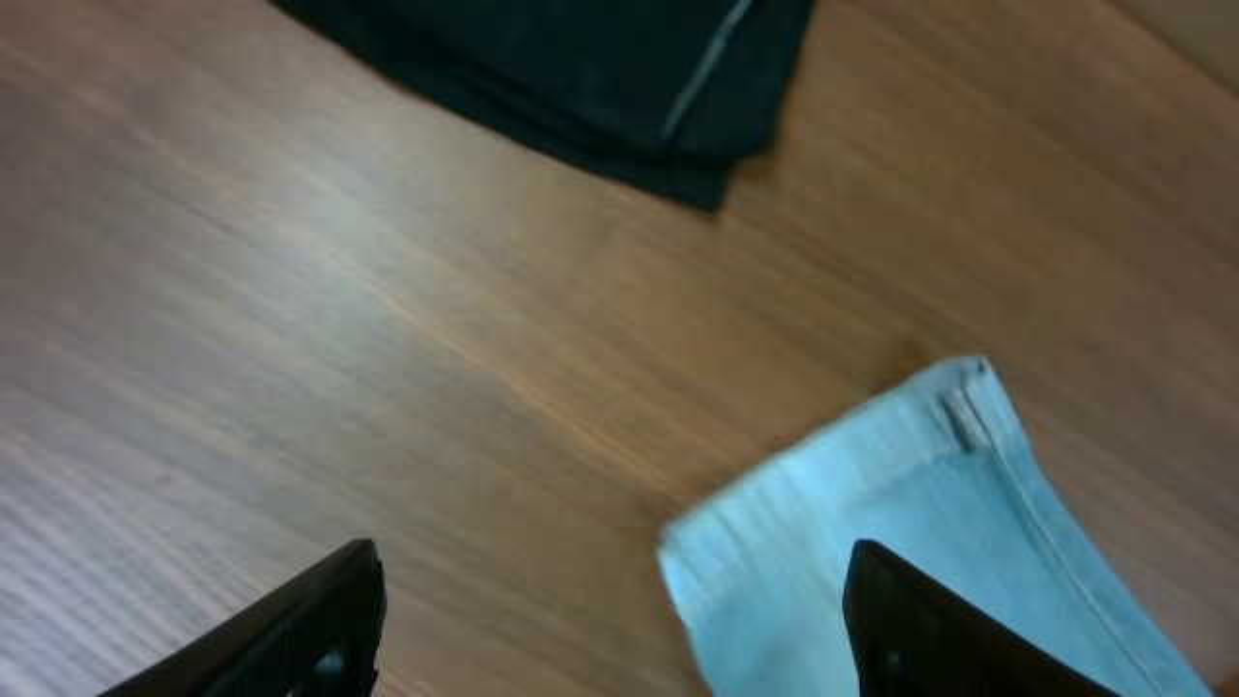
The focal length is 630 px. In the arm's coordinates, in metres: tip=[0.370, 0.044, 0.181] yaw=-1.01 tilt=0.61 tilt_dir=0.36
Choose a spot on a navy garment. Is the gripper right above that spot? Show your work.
Navy garment: at (634, 86)
Where the gripper would land: (556, 483)
Error right in the picture ≈ 0.028 m
Error up in the picture ≈ 0.180 m
Picture right, in the arm's axes = (cos(yaw), sin(yaw)) = (cos(-1.01), sin(-1.01)) = (0.532, -0.847)
Picture up, in the arm's axes = (-sin(yaw), cos(yaw)) = (0.847, 0.532)
Move = error right × picture right + error up × picture up = 0.028 × (0.532, -0.847) + 0.180 × (0.847, 0.532) = (0.167, 0.072) m
Goal = tip + move = (0.370, 0.044) + (0.167, 0.072) = (0.537, 0.116) m
Length of the move = √(0.167² + 0.072²) = 0.182 m
Lined up (within 0.02 m)? 0.182 ≥ 0.02, so no
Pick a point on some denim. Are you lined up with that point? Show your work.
Denim: at (914, 477)
Where the gripper would land: (556, 483)
Error right in the picture ≈ 0.177 m
Error up in the picture ≈ 0.003 m
Picture right, in the arm's axes = (cos(yaw), sin(yaw)) = (cos(-1.01), sin(-1.01)) = (0.532, -0.847)
Picture up, in the arm's axes = (-sin(yaw), cos(yaw)) = (0.847, 0.532)
Move = error right × picture right + error up × picture up = 0.177 × (0.532, -0.847) + 0.003 × (0.847, 0.532) = (0.097, -0.148) m
Goal = tip + move = (0.370, 0.044) + (0.097, -0.148) = (0.467, -0.104) m
Length of the move = √(0.097² + (-0.148)²) = 0.177 m
Lined up (within 0.02 m)? 0.177 ≥ 0.02, so no
